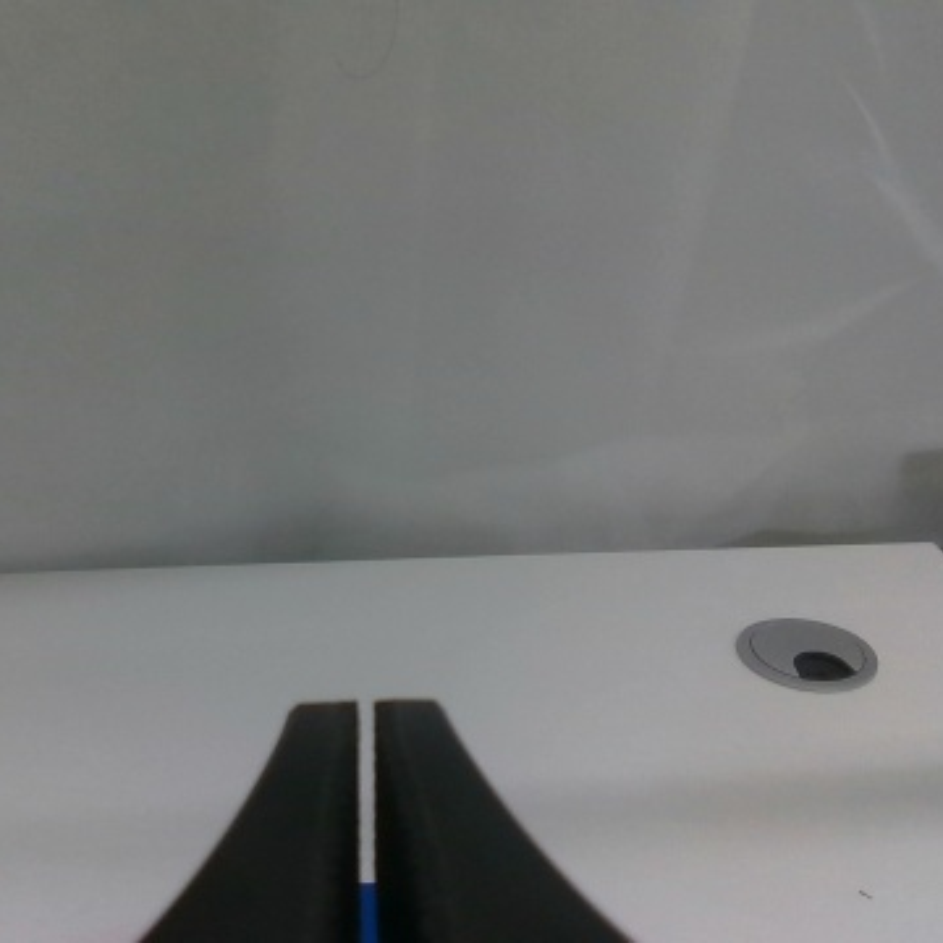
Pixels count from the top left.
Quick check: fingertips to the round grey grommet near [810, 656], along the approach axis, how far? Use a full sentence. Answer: The approach depth from the fingertips to the round grey grommet near [810, 656] is about 35.9 cm.
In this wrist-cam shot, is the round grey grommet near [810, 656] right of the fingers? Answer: Yes
